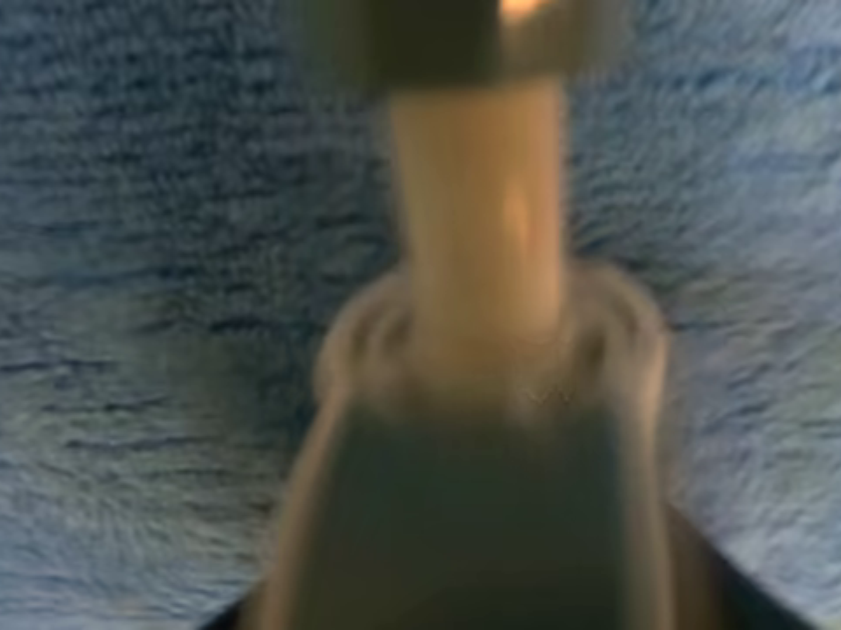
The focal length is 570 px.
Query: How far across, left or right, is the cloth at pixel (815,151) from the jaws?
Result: right 3.5 centimeters
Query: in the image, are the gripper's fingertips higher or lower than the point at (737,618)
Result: higher
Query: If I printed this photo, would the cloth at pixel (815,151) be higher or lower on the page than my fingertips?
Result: higher
